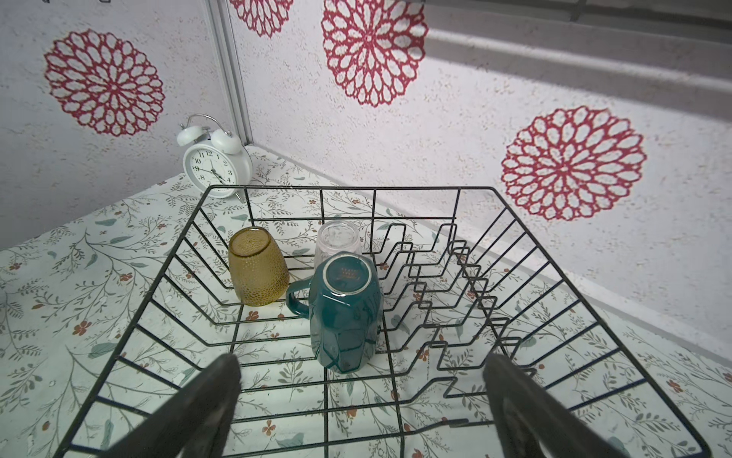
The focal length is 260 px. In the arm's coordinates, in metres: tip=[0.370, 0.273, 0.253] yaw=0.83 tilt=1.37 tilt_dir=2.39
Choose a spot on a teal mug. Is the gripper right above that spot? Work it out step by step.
Teal mug: at (344, 312)
Going straight down, the gripper lands: below the picture
Offset right in the picture ≈ -0.013 m
Offset up in the picture ≈ 0.096 m
Picture right, in the arm's axes = (cos(yaw), sin(yaw)) = (cos(0.83), sin(0.83)) = (0.675, 0.738)
Picture up, in the arm's axes = (-sin(yaw), cos(yaw)) = (-0.738, 0.675)
Move = offset right · picture right + offset up · picture up = -0.013 · (0.675, 0.738) + 0.096 · (-0.738, 0.675) = (-0.080, 0.055) m
New position = tip + move = (0.370, 0.273) + (-0.080, 0.055) = (0.290, 0.328) m
Distance to move = √((-0.080)² + 0.055²) = 0.097 m
Lined up (within 0.02 m)? 0.097 ≥ 0.02, so no
